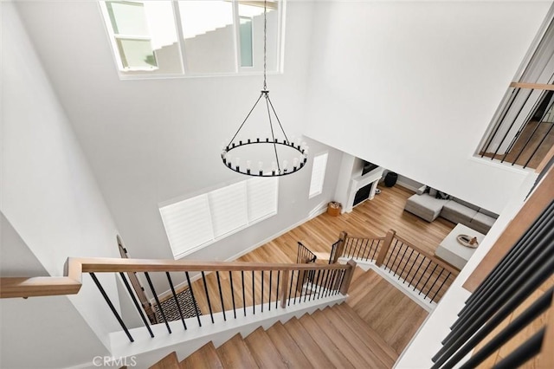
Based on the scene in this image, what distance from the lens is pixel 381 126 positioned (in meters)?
3.76

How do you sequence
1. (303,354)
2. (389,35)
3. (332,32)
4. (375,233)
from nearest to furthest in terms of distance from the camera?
(303,354) < (389,35) < (332,32) < (375,233)

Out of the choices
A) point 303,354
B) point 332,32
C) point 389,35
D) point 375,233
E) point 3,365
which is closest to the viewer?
point 3,365

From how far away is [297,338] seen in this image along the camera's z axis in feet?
8.89

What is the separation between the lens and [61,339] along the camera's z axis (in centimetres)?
127

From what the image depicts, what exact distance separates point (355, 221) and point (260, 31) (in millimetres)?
5392

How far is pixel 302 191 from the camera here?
6.20 metres

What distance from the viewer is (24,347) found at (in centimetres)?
115

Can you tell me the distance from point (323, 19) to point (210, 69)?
2190 mm

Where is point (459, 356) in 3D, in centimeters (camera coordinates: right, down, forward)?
(54, 51, 70)

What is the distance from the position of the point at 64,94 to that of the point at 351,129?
4.00 metres

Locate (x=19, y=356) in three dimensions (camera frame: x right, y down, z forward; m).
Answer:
(-1.25, 0.83, 1.14)

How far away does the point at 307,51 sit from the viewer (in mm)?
4438

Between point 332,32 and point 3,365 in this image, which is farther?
point 332,32

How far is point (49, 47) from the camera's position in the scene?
2332mm

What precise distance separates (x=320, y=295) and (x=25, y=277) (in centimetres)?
365

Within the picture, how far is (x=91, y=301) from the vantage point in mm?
1498

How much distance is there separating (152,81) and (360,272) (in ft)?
16.1

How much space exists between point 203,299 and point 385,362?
3206mm

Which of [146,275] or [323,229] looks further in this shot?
[323,229]

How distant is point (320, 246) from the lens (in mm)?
6020

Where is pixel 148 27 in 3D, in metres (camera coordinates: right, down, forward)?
(-1.64, -2.01, 2.99)
